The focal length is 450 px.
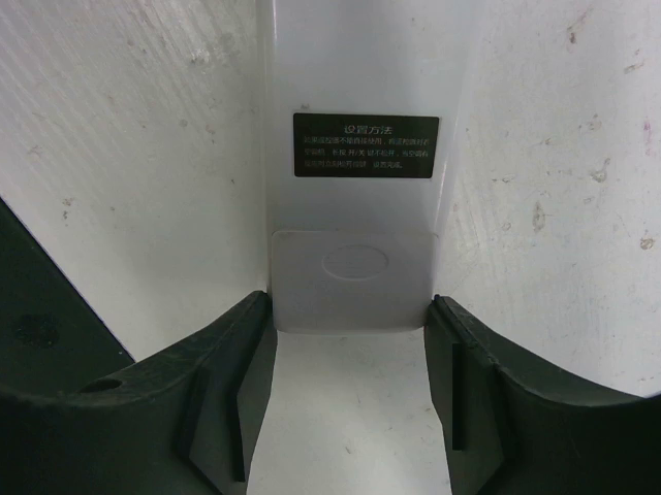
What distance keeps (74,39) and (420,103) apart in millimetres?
91

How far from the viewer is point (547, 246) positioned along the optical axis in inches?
6.05

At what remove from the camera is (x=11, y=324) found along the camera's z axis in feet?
0.538

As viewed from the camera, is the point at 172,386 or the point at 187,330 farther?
the point at 187,330

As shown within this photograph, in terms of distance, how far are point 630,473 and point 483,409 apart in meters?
0.040

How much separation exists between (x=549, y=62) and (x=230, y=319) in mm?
113

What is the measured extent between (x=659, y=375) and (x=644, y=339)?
26 millimetres

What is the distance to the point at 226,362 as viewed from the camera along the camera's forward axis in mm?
96

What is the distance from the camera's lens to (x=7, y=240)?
148 mm

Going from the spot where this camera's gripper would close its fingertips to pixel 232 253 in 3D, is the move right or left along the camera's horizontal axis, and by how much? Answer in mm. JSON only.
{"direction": "left", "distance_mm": 39}

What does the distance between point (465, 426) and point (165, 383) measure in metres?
0.064

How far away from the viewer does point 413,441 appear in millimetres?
203

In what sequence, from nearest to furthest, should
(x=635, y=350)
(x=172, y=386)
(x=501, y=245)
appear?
(x=172, y=386) → (x=501, y=245) → (x=635, y=350)

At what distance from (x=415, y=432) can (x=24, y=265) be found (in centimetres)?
16.6

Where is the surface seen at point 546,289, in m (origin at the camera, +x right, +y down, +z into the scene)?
(0.081, 0.016, 0.162)

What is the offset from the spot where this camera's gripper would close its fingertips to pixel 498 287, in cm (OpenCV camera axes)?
(5.5, -0.3, 1.2)

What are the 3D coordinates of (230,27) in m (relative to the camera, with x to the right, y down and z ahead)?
(-0.026, -0.058, 0.118)

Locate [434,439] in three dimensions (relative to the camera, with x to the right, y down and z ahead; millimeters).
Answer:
(48, 88, 203)

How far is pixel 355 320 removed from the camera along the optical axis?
0.139 meters

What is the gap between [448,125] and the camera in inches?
4.49

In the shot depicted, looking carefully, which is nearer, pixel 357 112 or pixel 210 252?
pixel 357 112

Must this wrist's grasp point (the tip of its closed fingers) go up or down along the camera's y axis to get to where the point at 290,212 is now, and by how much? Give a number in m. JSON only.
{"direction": "up", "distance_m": 0.028}

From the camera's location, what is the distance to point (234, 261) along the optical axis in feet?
0.504

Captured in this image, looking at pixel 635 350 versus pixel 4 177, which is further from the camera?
pixel 635 350

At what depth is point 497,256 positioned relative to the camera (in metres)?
0.155

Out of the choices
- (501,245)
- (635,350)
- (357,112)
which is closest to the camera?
(357,112)

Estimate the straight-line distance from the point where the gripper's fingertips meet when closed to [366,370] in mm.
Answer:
45
